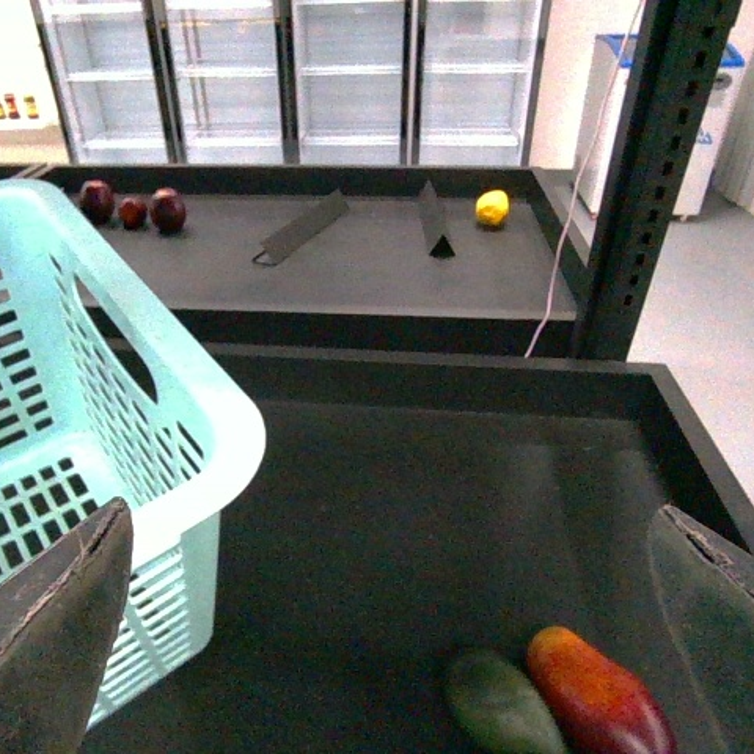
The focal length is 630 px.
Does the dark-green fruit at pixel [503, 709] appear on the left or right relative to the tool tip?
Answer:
right
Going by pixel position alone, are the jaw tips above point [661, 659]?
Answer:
yes
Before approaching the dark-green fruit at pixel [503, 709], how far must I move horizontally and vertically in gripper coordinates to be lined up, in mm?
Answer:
110 to the right; 355 down
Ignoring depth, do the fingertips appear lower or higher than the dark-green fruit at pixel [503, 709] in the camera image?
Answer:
higher
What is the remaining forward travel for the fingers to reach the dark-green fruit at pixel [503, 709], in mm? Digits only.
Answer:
194
